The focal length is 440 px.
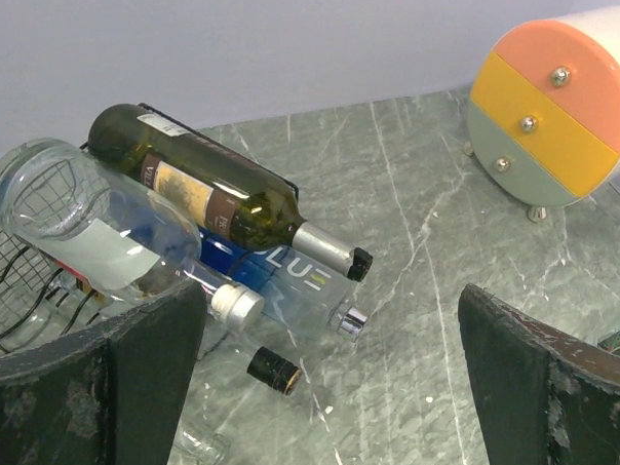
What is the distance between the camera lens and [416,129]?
0.736 metres

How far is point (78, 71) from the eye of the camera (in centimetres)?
56.6

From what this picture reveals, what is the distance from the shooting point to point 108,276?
365 millimetres

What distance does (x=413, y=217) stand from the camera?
2.054ft

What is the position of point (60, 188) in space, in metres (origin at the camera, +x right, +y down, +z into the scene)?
(-0.215, -0.038, 0.402)

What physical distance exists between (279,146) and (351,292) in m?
0.264

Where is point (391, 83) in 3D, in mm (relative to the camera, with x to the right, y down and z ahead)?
(142, -257, 756)

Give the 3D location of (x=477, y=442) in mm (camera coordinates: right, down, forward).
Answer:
(179, 224, 454)

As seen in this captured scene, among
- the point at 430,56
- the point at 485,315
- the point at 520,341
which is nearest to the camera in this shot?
the point at 520,341

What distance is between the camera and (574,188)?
21.52 inches

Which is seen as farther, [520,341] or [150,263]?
[150,263]

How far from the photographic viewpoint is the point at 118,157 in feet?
1.419

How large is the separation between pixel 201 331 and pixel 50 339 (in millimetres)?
400

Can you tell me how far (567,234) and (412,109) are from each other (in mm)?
331

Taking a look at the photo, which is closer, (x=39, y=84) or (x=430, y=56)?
(x=39, y=84)

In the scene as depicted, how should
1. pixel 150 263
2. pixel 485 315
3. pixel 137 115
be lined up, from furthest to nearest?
pixel 137 115 > pixel 150 263 > pixel 485 315

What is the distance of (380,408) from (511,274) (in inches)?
10.48

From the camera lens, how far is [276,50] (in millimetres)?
635

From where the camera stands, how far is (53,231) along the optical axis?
0.405m

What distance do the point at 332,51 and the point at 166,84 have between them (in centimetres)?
24.3

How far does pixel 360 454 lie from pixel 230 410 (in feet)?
0.457

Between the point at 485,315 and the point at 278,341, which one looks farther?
the point at 278,341

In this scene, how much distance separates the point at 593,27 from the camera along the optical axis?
1.608 feet
